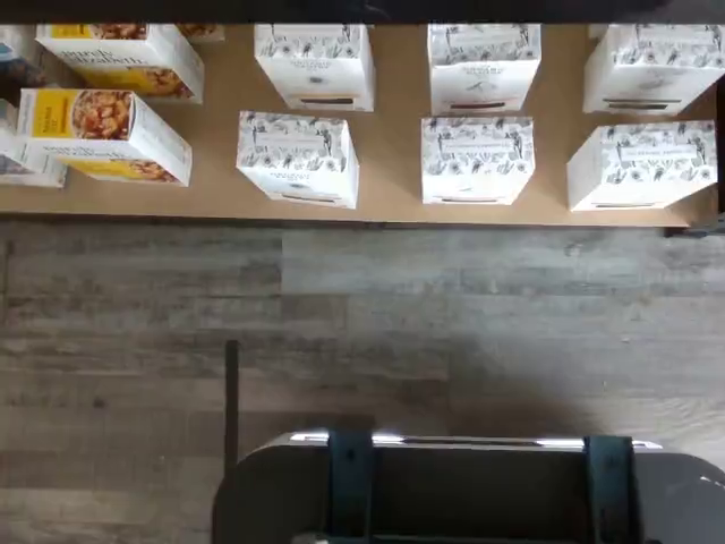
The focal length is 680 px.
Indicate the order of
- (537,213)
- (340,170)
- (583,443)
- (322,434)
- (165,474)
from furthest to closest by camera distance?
(165,474) → (537,213) → (340,170) → (322,434) → (583,443)

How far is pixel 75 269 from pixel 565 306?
2.385 ft

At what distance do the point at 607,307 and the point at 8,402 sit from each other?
88.7 cm

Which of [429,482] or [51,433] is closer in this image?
[429,482]

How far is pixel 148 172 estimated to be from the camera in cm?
88.8

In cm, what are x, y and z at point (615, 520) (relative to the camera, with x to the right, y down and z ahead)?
(21.2, 20.5, 59.9)

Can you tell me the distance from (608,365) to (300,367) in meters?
0.438

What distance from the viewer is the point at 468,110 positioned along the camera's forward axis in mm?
917

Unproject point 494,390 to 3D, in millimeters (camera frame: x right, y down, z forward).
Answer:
(174, 151, 971)

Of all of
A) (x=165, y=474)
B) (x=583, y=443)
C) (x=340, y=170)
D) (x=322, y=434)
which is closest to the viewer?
(x=583, y=443)

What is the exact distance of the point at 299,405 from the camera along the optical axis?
3.251ft

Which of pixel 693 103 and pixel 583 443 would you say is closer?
pixel 583 443

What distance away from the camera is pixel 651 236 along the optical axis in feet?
3.198

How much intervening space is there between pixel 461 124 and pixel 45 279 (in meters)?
0.675

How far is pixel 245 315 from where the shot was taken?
100.8 centimetres

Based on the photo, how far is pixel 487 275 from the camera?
0.987 metres

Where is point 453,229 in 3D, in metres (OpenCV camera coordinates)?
(0.119, -0.080, 0.998)

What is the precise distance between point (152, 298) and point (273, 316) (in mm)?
185

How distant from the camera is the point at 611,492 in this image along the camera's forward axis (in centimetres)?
60.1

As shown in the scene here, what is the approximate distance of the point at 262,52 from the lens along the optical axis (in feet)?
2.593

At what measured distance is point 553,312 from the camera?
3.197 ft

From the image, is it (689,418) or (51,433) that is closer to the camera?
(689,418)

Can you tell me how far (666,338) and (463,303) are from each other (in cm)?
28.4
